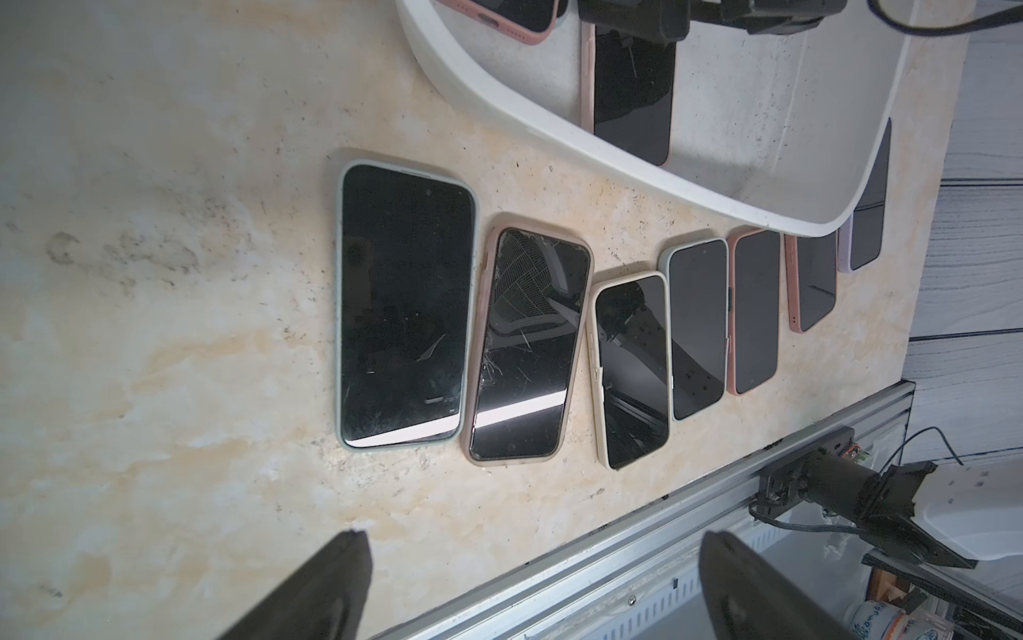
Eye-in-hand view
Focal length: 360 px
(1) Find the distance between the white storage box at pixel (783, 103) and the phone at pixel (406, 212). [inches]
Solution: 13.0
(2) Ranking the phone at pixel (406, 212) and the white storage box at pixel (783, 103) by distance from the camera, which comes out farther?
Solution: white storage box
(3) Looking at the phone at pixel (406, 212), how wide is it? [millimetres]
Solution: 74
